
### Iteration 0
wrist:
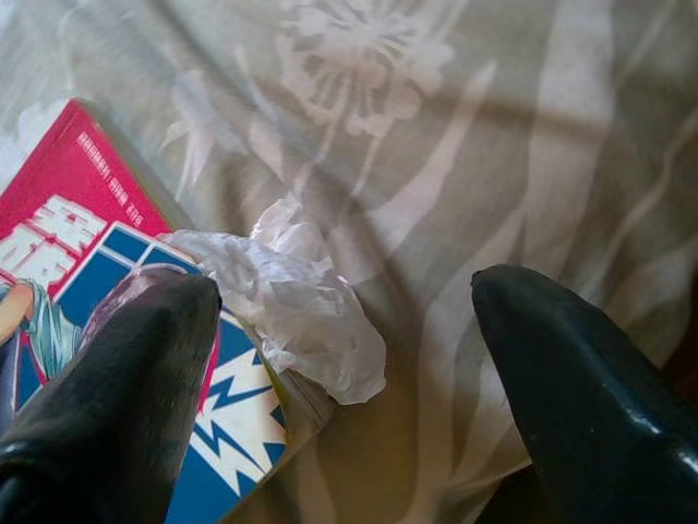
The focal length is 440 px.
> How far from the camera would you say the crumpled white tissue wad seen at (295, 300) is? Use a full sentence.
The camera sees the crumpled white tissue wad seen at (295, 300) at a depth of 128 mm.
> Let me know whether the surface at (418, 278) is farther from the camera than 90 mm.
yes
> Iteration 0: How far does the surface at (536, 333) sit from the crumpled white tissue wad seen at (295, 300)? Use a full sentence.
The distance of the crumpled white tissue wad seen at (295, 300) from the surface at (536, 333) is about 71 mm.
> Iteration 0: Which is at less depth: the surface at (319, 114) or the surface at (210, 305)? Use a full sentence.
Of the surface at (319, 114) and the surface at (210, 305), the lower depth value goes to the surface at (210, 305).

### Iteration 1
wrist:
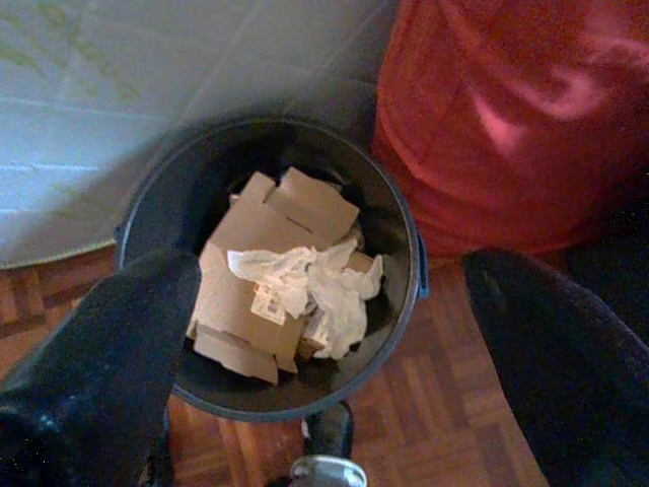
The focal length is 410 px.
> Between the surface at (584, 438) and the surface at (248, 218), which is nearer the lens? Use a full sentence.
Between the surface at (248, 218) and the surface at (584, 438), the one more in the foreground is the surface at (584, 438).
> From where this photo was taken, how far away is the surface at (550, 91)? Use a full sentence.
Relative to the camera, the surface at (550, 91) sits at a depth of 228 mm.
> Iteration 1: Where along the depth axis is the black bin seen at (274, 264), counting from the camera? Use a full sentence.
The black bin seen at (274, 264) sits 460 mm from the camera.

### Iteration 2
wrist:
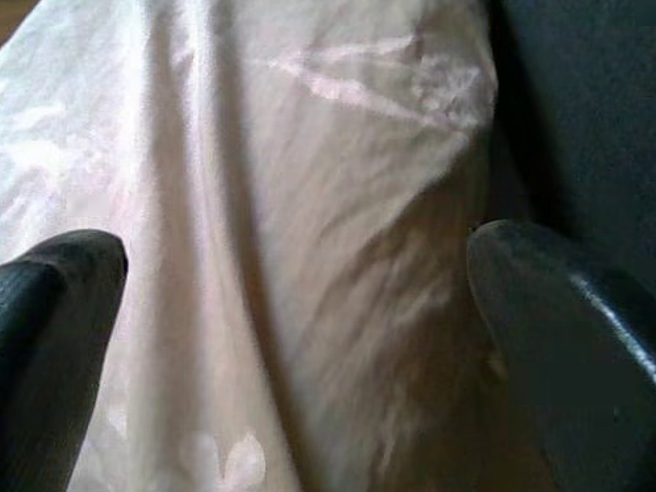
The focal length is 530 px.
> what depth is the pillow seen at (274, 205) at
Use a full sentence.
The distance between the lens and the pillow seen at (274, 205) is 188 mm.
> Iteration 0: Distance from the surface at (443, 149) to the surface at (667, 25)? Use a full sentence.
As the crow flies, the surface at (667, 25) to the surface at (443, 149) is 69 mm.
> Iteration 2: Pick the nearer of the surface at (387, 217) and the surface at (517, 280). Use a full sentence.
Weighing the surface at (387, 217) against the surface at (517, 280) for camera distance, the nearer is the surface at (517, 280).
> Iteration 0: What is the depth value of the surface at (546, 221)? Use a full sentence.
Measured from the camera, the surface at (546, 221) is 128 mm away.
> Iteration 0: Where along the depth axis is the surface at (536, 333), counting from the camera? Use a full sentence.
The surface at (536, 333) lies at roughly 74 mm from the camera.
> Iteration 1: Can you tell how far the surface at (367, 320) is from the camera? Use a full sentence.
The depth of the surface at (367, 320) is 468 mm.
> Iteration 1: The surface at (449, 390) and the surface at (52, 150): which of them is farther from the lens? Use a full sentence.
Comparing the surface at (52, 150) and the surface at (449, 390), the more distant object is the surface at (449, 390).
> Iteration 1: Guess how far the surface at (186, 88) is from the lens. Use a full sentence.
Seen from the camera, the surface at (186, 88) lies at a depth of 339 mm.
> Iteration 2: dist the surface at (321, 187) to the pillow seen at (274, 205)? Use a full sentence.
The distance separating the surface at (321, 187) and the pillow seen at (274, 205) is roughly 20 mm.
